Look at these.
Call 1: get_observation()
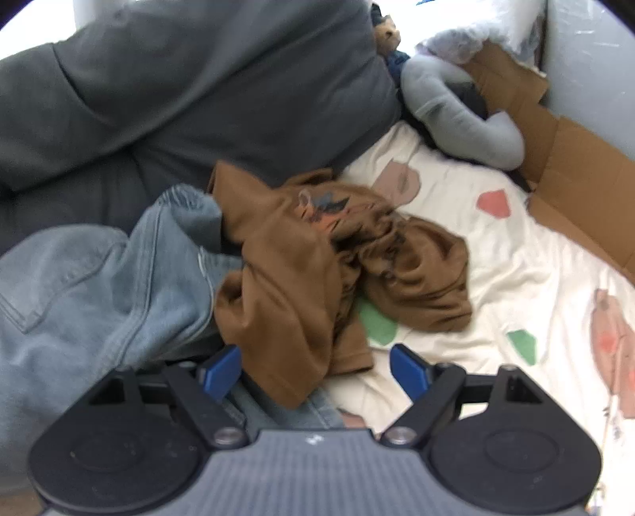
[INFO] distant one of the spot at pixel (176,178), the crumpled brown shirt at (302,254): the spot at pixel (176,178)
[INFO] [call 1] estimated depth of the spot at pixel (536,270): 348mm
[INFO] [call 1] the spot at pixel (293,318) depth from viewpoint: 219mm
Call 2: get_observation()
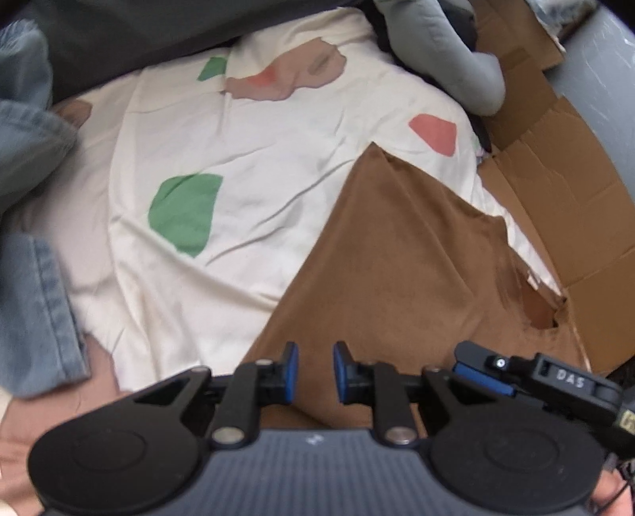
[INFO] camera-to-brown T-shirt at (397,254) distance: 240mm
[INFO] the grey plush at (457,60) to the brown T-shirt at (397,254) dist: 278mm
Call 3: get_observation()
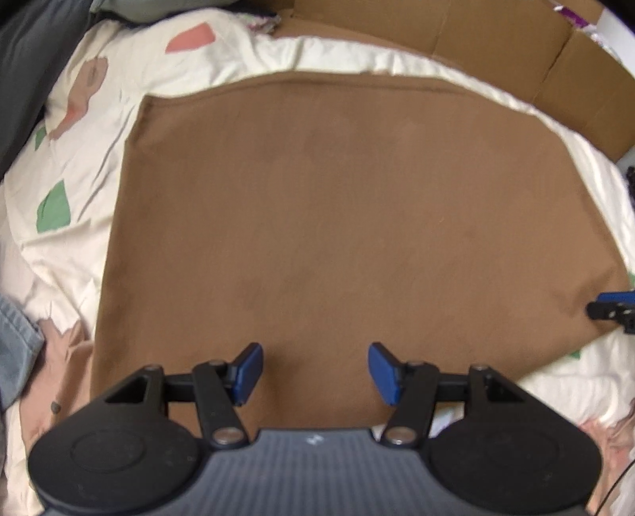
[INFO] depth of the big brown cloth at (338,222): 222mm
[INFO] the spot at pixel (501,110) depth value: 305mm
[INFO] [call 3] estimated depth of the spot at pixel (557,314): 204mm
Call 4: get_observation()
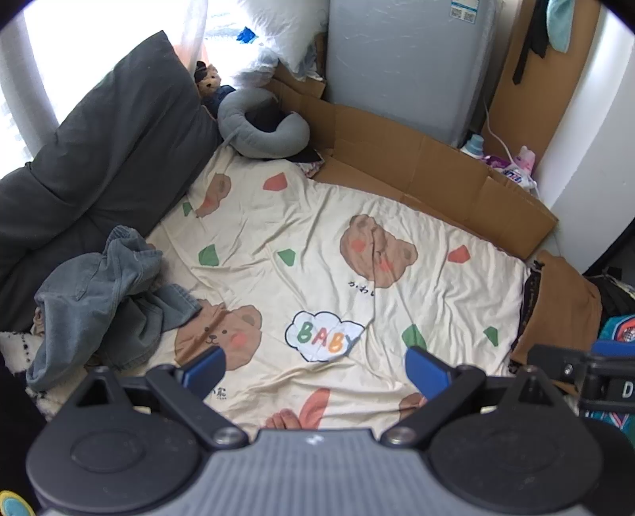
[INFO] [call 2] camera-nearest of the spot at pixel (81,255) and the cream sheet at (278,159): the spot at pixel (81,255)
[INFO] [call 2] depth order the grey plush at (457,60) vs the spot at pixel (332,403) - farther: the grey plush at (457,60)
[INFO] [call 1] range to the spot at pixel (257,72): 309mm
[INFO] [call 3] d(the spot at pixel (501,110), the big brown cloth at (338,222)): 338mm
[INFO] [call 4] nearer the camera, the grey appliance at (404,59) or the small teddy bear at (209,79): the grey appliance
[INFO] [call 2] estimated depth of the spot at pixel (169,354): 164mm
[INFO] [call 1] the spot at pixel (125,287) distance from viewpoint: 191mm
